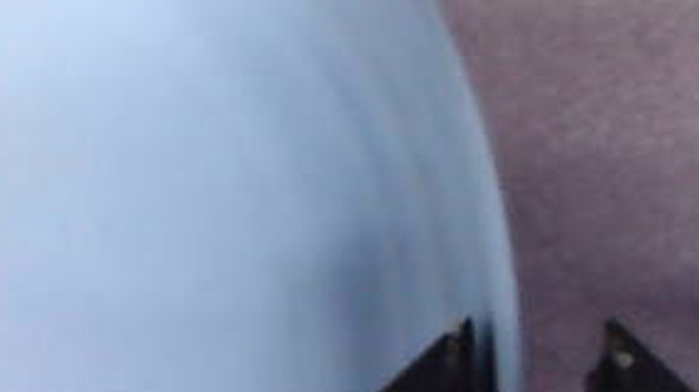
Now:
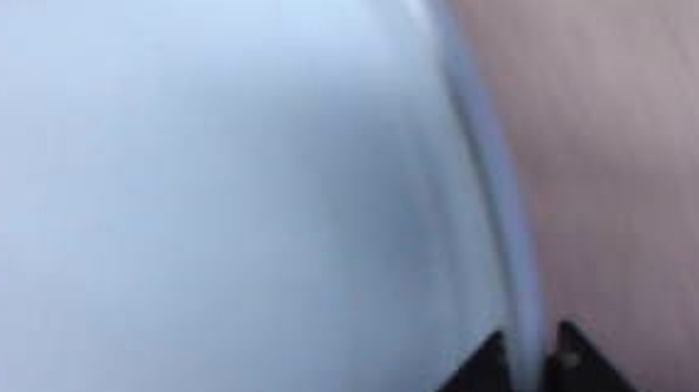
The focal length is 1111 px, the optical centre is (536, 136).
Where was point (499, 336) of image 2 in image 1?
on the gripper
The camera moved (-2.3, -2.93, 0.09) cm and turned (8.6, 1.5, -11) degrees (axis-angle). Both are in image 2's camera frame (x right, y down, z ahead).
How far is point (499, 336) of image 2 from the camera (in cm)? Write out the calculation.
Match in image 1: it moves with the camera, so can't triangulate
Estimated depth: about 12.5 cm
